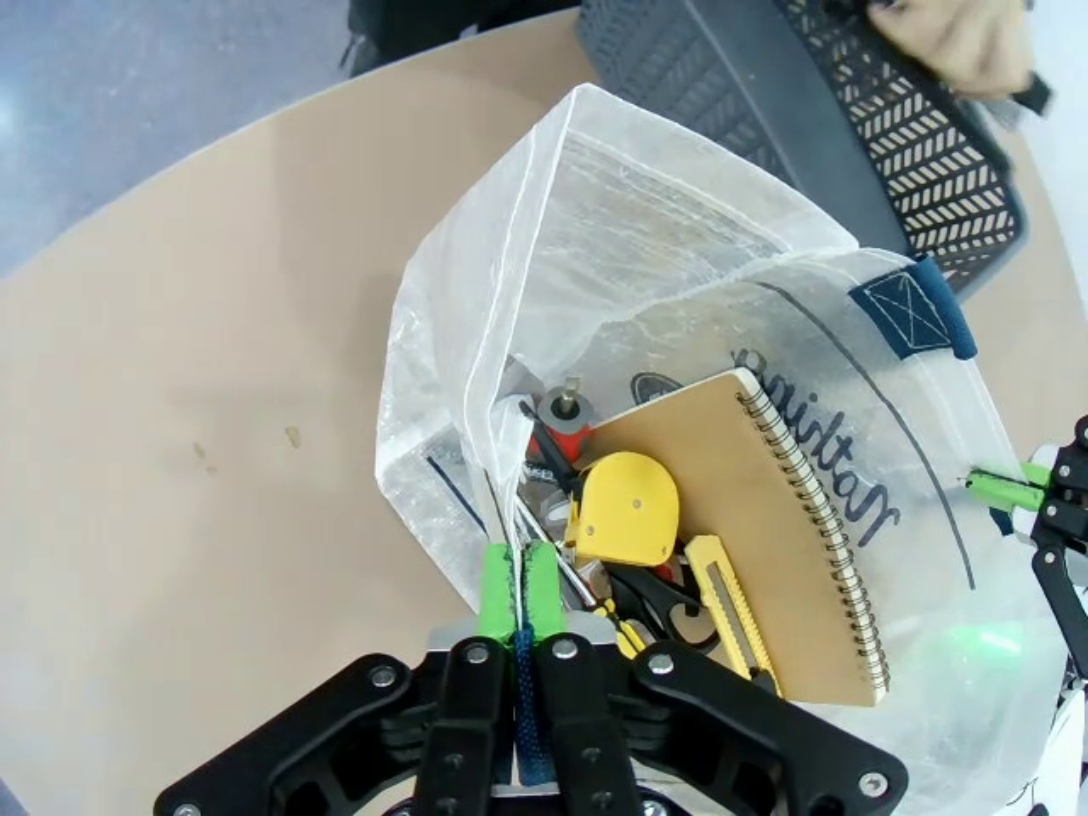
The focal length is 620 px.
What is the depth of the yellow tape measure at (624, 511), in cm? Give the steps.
Real size: about 5.9 cm
Edge pixels: (619, 564), (631, 452)
Apparent size = sqrt((631 - 619)^2 + (564 - 452)^2) = 113 px
Depth = focal length * real size / apparent size = 620 * 5.9 / 113 = 32.4 cm
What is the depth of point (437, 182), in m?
0.36
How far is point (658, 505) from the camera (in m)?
0.32
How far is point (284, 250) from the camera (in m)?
0.34
